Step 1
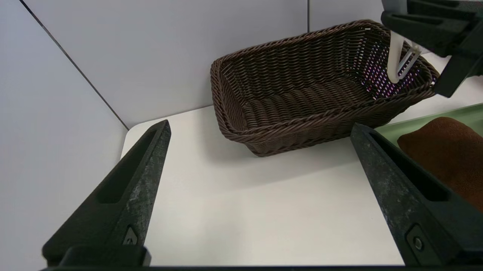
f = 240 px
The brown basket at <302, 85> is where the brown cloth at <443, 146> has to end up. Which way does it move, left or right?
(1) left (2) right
1
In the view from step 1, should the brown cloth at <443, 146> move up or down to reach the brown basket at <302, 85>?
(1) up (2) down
1
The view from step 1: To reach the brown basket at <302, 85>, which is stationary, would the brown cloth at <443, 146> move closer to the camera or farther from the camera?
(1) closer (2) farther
2
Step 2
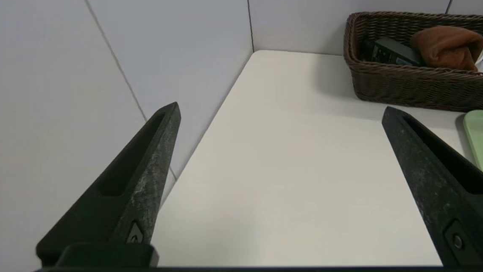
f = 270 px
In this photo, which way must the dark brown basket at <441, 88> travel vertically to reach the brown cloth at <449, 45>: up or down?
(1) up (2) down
1
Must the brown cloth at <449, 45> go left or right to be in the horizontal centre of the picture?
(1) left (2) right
1
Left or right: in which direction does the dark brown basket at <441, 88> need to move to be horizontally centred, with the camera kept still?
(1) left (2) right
1
